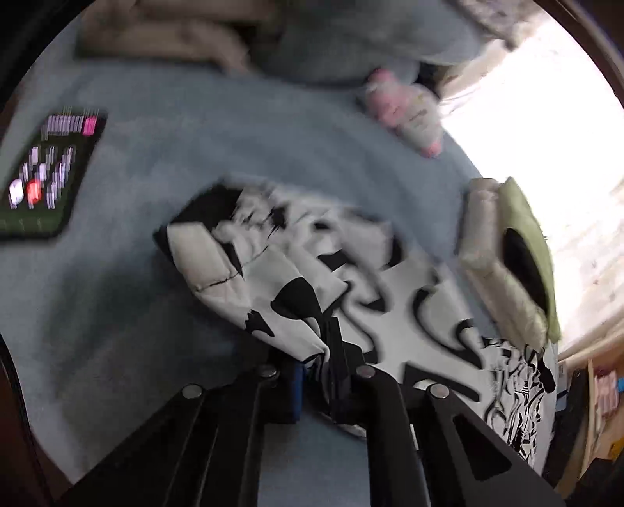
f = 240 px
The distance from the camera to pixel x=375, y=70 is 0.363 meters.
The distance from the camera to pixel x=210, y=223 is 0.112 meters.
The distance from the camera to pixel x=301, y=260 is 0.129 meters.
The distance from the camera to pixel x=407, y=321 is 0.177 meters.
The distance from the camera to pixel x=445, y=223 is 0.348 meters.
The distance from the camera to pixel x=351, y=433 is 0.120 meters.
